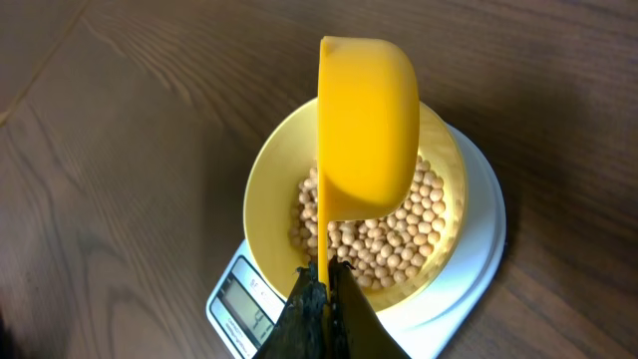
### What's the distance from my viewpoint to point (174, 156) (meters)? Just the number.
0.370

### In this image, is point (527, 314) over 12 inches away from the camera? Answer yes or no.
No

